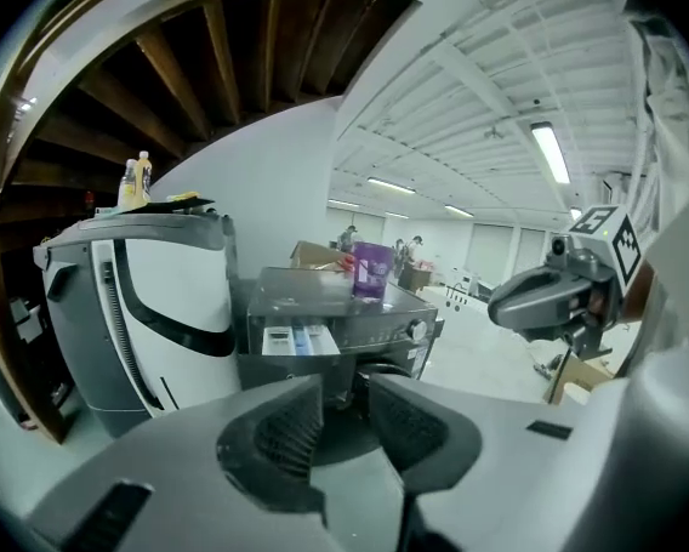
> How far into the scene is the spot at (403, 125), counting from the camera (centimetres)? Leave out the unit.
205.5
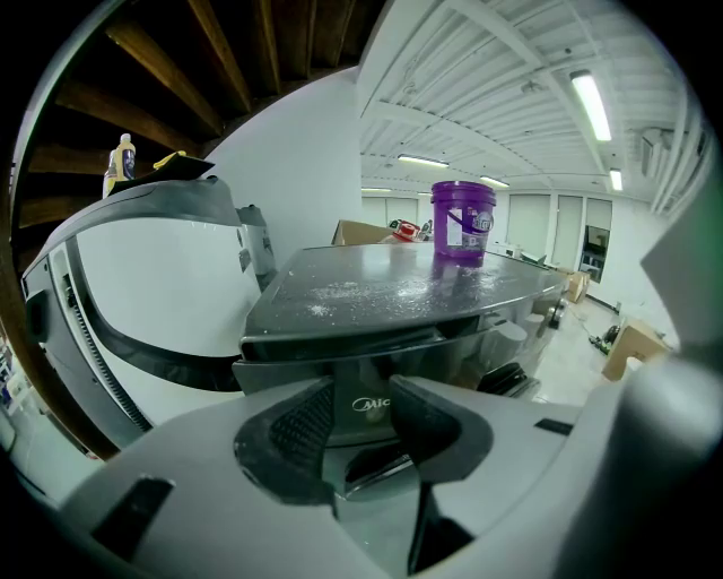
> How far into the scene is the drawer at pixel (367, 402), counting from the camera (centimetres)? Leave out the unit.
11.3
